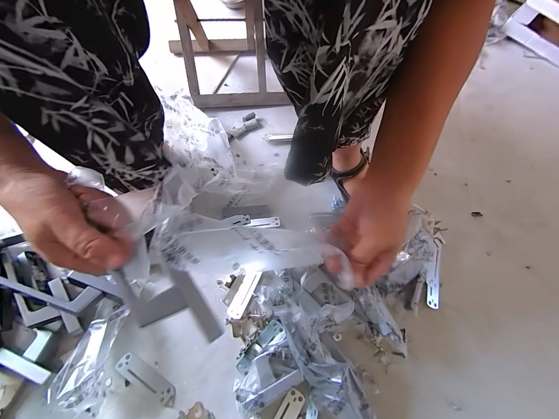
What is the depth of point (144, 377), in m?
0.364
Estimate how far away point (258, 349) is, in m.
0.376
